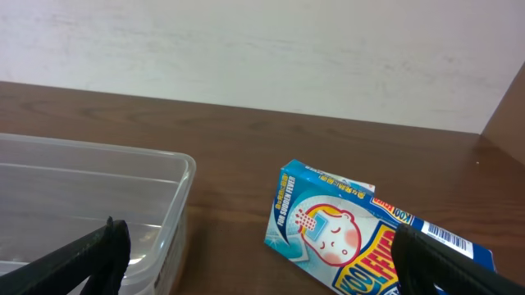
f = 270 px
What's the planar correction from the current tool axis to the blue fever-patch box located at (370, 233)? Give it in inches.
Move 3.5 in right and 3.3 in down.

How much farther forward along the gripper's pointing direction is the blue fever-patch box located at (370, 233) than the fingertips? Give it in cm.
About 9.6 cm along the axis.

